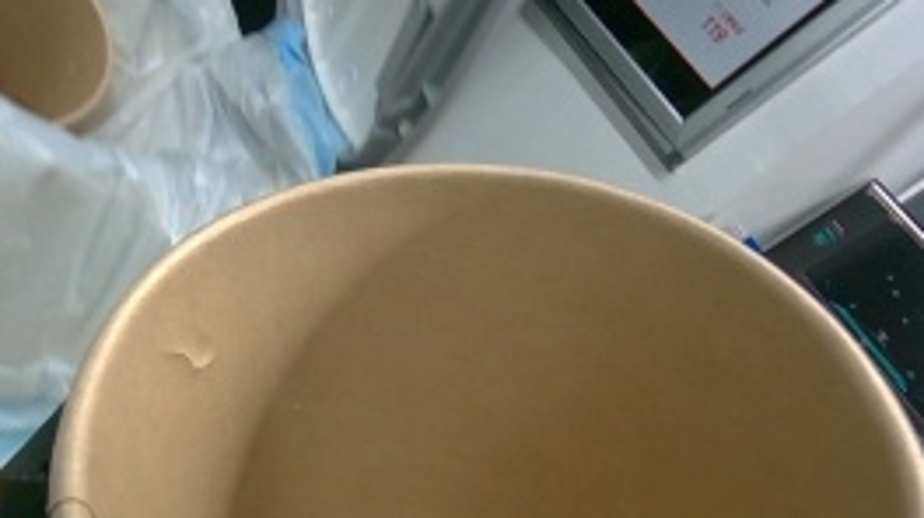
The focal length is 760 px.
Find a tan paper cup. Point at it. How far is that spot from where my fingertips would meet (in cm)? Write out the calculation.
Where the fingertips would meet: at (439, 376), depth ≈ 11.2 cm
Tan paper cup: at (460, 386), depth ≈ 12.1 cm
Ahead = object depth − fingertip depth = 12.1 − 11.2 = 0.9 cm
Right of the fingertips ≈ 0.4 cm
Down from the fingertips ≈ 0.2 cm
Straight-line distance = √(ahead² + right² + down²) = √(0.9² + 0.4² + 0.2²) = 1.0 cm
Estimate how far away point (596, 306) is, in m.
0.103
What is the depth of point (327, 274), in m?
0.099
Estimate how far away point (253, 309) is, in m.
0.094
